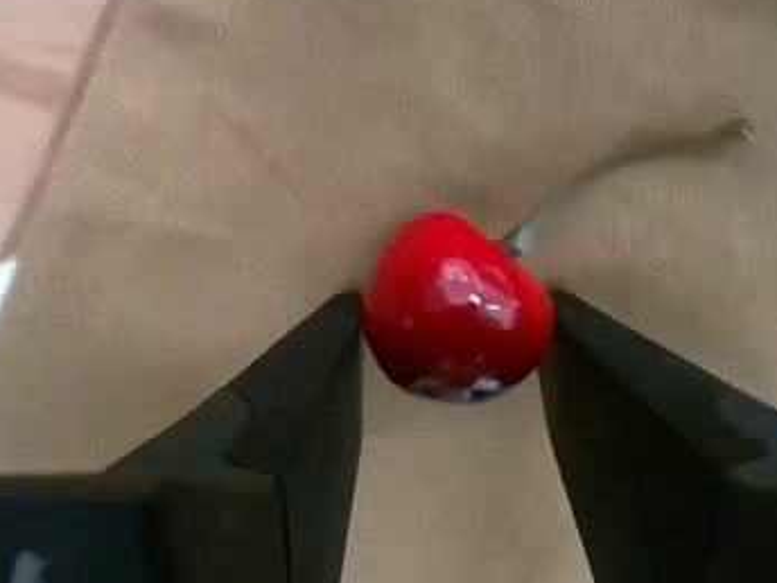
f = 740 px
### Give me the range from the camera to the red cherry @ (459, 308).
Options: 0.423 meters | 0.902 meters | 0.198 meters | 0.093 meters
0.093 meters

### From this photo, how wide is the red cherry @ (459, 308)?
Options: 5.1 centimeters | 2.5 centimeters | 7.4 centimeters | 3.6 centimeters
2.5 centimeters

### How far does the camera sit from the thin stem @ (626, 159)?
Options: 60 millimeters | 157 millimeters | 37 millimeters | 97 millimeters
97 millimeters

